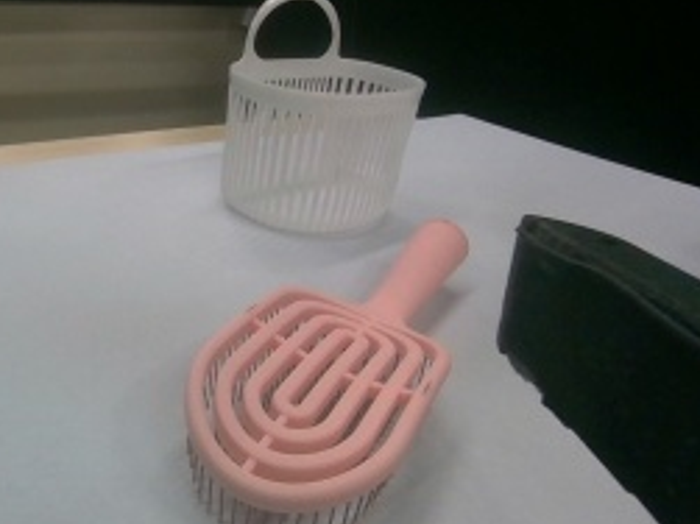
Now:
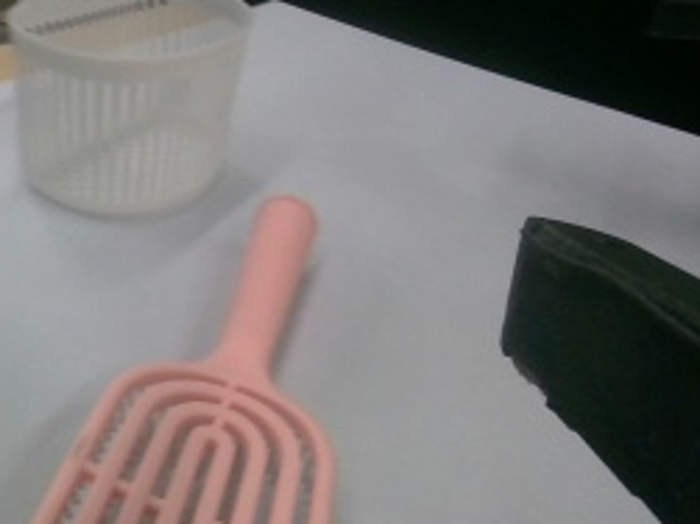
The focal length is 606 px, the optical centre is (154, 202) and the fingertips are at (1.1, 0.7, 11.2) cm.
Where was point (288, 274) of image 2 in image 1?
[435, 273]
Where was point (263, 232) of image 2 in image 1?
[417, 239]
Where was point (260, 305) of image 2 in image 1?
[406, 283]
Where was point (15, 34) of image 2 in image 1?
[230, 76]
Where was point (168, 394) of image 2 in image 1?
[313, 307]
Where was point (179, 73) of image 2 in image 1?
[358, 114]
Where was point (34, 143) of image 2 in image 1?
[234, 168]
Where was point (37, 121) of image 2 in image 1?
[238, 148]
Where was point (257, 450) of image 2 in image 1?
[387, 347]
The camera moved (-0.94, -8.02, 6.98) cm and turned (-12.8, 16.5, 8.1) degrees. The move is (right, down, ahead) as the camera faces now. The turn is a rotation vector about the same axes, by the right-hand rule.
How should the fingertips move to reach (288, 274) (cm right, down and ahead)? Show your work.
In image 1: (435, 273)
Lens distortion: small
With the camera's turn undone = (435, 273) rotated by (12.8, -16.5, -8.1) degrees = (241, 111)
Disparity in y = 111 - 274 = -163 px
Pixels from centre = 111 - 202 = -91 px
Depth = (focal length · move down - pixels from centre · move ahead) / disparity = (606 · (-8.02) - (-91) · 6.98) / (-163) = (-4860.12 - (-635.18)) / (-163) = -4224.94 / (-163) = 25.9 cm
Right of the camera = (x - centre x) · depth / focal length = (288 - 154) · 25.9 / 606 = 5.7 cm
Down from the camera = (y - centre y) · depth / focal length = (274 - 202) · 25.9 / 606 = 3.1 cm
From the fingertips = (right, down, depth) - fingertips = (5.7, 3.1, 25.9) - (1.1, 0.7, 11.2) = (4.6, 2.4, 14.7) cm
Between the fingers? no
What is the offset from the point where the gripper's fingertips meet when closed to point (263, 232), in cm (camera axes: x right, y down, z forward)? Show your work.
In image 1: (417, 239)
Lens distortion: small
With the camera's turn undone = (417, 239) rotated by (12.8, -16.5, -8.1) degrees = (224, 81)
Disparity in y = 81 - 232 = -151 px
Pixels from centre = 81 - 202 = -121 px
Depth = (focal length · move down - pixels from centre · move ahead) / disparity = (606 · (-8.02) - (-121) · 6.98) / (-151) = (-4860.12 - (-844.58)) / (-151) = -4015.54 / (-151) = 26.6 cm
Right of the camera = (x - centre x) · depth / focal length = (263 - 154) · 26.6 / 606 = 4.8 cm
Down from the camera = (y - centre y) · depth / focal length = (232 - 202) · 26.6 / 606 = 1.3 cm
From the fingertips = (right, down, depth) - fingertips = (4.8, 1.3, 26.6) - (1.1, 0.7, 11.2) = (3.7, 0.6, 15.4) cm
Between the fingers? no
